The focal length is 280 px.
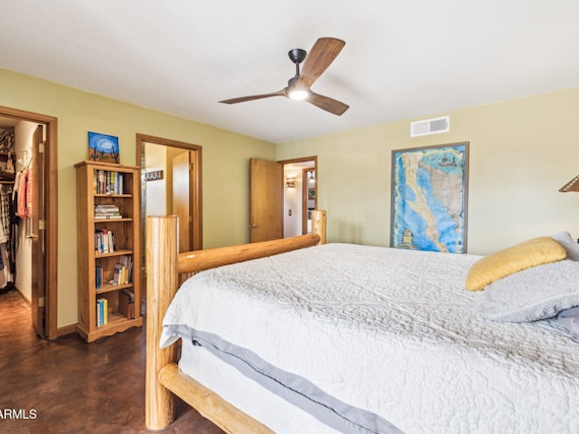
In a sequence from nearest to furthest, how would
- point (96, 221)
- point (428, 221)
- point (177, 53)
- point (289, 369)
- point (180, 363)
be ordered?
point (289, 369) → point (180, 363) → point (177, 53) → point (96, 221) → point (428, 221)

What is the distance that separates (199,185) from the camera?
3880 mm

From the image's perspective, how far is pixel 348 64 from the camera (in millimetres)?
2245

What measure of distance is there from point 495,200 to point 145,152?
5.73 m

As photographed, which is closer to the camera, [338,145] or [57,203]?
[57,203]

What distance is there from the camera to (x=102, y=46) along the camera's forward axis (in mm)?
1989

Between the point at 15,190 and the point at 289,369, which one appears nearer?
the point at 289,369

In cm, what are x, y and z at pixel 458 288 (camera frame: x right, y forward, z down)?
(81, 132, 34)

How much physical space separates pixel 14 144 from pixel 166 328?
4.33 m

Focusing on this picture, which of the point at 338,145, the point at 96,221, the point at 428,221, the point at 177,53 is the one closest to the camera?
the point at 177,53

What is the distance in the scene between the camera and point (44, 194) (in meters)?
2.63

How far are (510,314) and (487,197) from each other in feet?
9.17

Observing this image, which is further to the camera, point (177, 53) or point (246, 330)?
point (177, 53)

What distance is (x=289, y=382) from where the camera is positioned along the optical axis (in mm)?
1022

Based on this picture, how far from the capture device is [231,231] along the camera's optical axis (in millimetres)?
4347

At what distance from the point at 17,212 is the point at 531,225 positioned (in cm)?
584

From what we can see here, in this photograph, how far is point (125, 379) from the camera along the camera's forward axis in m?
2.01

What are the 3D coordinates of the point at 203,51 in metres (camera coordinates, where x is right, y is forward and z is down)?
(-0.64, 2.05, -1.23)

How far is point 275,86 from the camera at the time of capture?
2.63 metres

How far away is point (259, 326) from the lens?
3.67 ft

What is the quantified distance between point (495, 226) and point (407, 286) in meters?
2.51

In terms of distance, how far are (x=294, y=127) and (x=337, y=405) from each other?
12.0ft

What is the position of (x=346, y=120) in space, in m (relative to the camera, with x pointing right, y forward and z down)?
(0.77, 3.71, -1.29)
